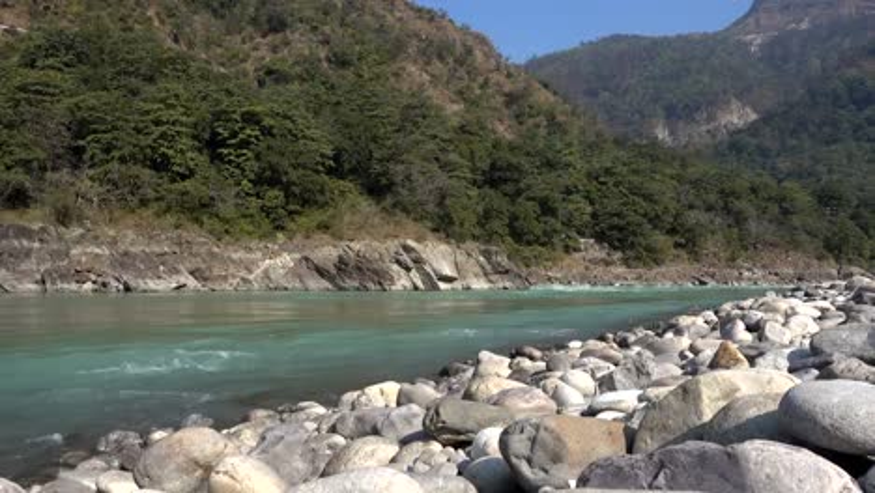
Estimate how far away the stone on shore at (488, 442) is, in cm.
646.9
